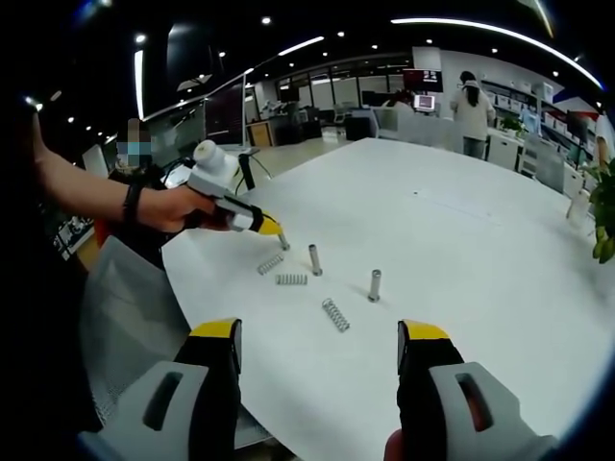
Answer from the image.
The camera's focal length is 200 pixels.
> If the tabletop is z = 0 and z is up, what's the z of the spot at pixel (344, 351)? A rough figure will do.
0 mm.
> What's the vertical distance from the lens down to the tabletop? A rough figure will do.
254 mm.
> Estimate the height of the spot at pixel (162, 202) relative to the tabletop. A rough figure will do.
182 mm.
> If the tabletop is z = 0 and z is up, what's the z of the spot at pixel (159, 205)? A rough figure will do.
181 mm.
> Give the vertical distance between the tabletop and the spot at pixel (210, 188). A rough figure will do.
170 mm.
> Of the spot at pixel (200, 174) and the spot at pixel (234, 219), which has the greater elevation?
The spot at pixel (200, 174).
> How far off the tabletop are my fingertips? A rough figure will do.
129 mm.
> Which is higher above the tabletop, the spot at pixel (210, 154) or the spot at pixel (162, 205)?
The spot at pixel (210, 154).
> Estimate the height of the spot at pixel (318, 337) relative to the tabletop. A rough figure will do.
0 mm.
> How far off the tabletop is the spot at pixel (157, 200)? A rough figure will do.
188 mm.
